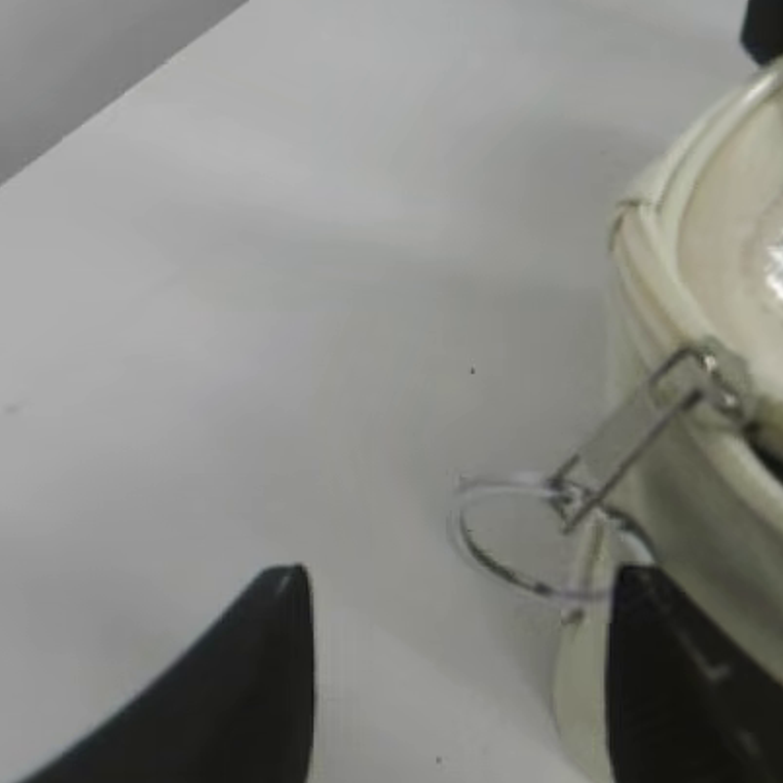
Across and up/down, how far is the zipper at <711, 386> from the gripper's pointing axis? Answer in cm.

3.0 cm to the right, 3.4 cm up

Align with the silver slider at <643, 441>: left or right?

Right

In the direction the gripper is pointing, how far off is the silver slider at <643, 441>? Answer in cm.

1.8 cm

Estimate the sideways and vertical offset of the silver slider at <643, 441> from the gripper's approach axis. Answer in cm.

2.5 cm to the right, 2.1 cm up

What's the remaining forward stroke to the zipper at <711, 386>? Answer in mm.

6 mm

